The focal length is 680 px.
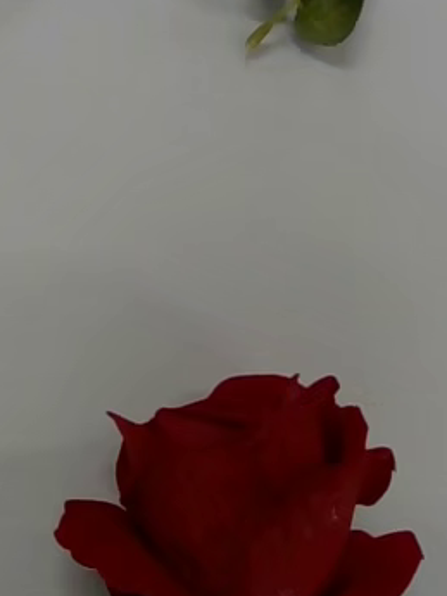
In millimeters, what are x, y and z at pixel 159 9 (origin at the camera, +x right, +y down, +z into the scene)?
(-23, -103, 251)

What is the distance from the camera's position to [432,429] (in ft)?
0.77

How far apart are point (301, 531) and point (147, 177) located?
131 millimetres

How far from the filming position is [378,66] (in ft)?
0.88

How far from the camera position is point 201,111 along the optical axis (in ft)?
0.80

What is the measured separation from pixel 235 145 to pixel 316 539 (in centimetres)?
14.2

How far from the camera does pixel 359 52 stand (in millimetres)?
267

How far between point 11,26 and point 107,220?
0.07 meters

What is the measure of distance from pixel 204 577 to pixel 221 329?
9.1cm

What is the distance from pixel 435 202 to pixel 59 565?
0.603 ft

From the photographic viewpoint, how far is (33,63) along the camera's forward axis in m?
0.23

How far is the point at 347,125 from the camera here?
0.26 metres

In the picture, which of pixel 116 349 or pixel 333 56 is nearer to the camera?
pixel 116 349

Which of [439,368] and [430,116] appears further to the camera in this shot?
[430,116]

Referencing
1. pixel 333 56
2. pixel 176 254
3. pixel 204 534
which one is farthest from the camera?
pixel 333 56

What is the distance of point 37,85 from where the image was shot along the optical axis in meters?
0.23

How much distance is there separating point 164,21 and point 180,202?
6.9 cm

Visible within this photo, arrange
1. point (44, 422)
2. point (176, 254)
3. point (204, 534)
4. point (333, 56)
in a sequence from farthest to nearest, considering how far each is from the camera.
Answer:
point (333, 56) > point (176, 254) > point (44, 422) > point (204, 534)

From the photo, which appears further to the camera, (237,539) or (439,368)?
(439,368)

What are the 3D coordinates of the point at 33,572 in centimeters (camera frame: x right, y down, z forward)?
(-5.6, 8.1, 19.2)

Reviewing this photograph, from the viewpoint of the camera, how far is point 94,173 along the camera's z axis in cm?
22.9

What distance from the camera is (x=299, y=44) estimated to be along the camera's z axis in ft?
0.86

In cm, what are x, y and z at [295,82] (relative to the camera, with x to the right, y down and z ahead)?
(2.7, -7.9, 25.7)
